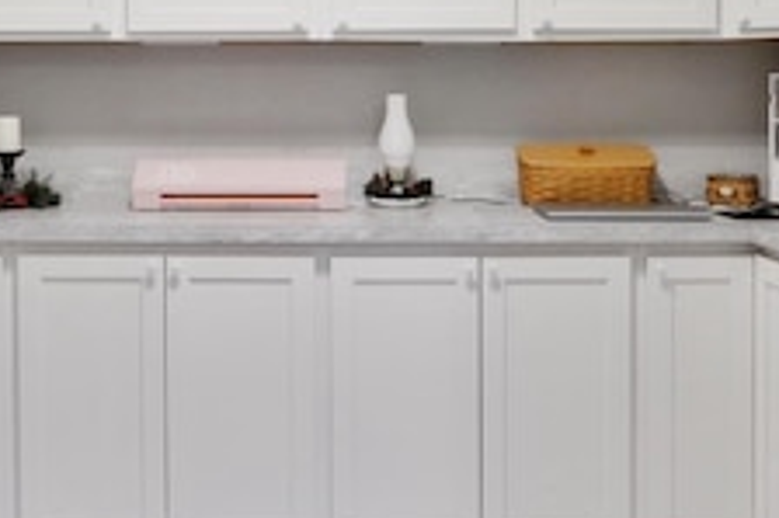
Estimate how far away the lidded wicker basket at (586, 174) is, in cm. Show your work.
Edge pixels: (516, 174), (657, 174)
Real span ≈ 39.9 cm
Span in the image = 657 - 516 = 141 px
Focal length ≈ 1150 px
Depth = focal length × real span / span in the image = 1150 × 39.9 / 141 = 325.4 cm
